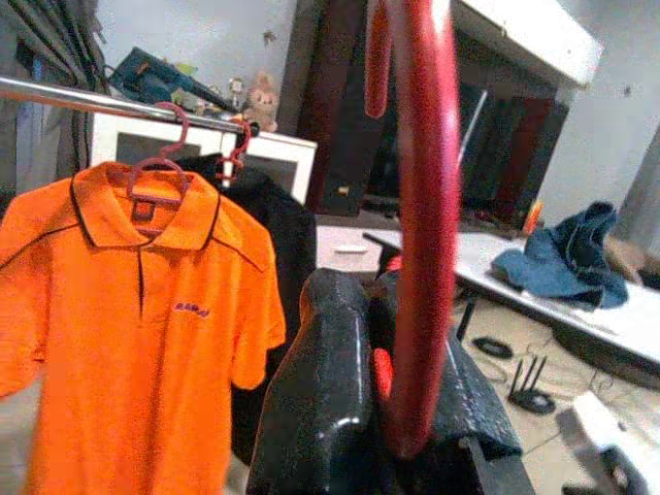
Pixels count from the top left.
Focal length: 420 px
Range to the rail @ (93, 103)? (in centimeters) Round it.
45 centimeters.

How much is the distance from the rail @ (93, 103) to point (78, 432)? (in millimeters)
481 millimeters.

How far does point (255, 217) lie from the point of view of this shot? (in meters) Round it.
0.72 meters.

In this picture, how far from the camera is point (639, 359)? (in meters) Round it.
0.63 meters.

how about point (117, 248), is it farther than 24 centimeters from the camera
Yes.

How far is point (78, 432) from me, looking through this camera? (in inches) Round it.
25 inches.

